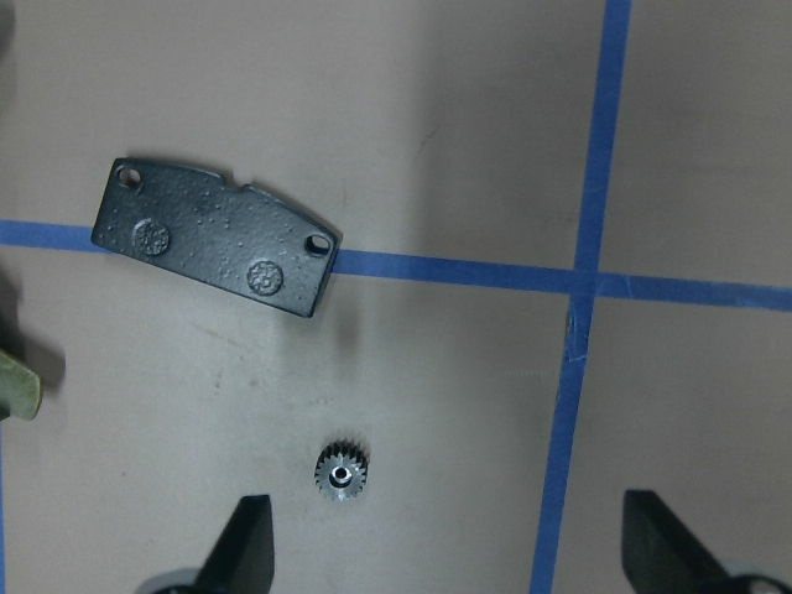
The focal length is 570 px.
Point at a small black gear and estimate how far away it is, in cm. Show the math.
Pixel: (342, 464)
Edge pixels: (340, 441), (340, 500)
Span in the image = 500 - 441 = 59 px
True span ~ 2.5 cm
Distance = focal length * true span / span in the image = 570 * 2.5 / 59 = 24.2 cm
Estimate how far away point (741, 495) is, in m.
0.26
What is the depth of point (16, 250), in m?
0.23
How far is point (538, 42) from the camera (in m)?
0.22
